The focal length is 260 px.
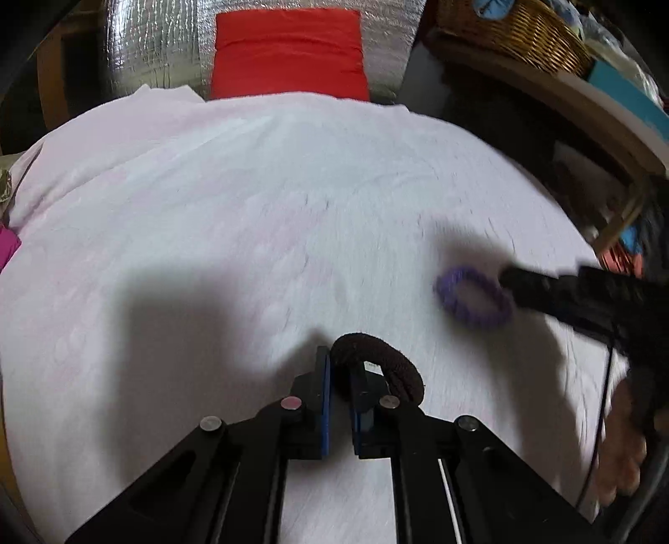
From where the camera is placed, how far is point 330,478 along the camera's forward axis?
0.319 feet

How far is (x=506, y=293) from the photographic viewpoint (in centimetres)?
17.6

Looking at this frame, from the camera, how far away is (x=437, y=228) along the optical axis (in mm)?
208

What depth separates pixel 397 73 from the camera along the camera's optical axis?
63.4 cm

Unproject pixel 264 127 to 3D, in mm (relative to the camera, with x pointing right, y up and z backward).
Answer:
(-98, 224, -300)

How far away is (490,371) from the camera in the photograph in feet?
0.452

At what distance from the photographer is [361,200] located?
0.212 m

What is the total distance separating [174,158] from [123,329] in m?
0.227

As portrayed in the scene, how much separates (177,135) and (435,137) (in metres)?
0.423

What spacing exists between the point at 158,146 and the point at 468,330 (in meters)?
0.420

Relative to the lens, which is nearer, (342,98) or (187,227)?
(187,227)

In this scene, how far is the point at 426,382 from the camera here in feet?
0.428

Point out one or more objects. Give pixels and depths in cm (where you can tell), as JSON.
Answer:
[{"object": "dark brown fabric hair band", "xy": [397, 370]}, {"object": "red cushion", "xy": [289, 55]}, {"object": "purple bead bracelet", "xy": [450, 288]}, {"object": "wicker basket", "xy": [514, 33]}, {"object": "white towel", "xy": [250, 209], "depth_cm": 18.9}]

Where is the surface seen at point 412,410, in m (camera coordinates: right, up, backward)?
(0.025, -0.039, -0.073)

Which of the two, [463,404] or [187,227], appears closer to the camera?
[463,404]

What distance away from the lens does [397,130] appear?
356 millimetres

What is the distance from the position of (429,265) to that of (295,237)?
0.100 metres

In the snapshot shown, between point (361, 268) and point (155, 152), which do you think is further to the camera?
point (155, 152)
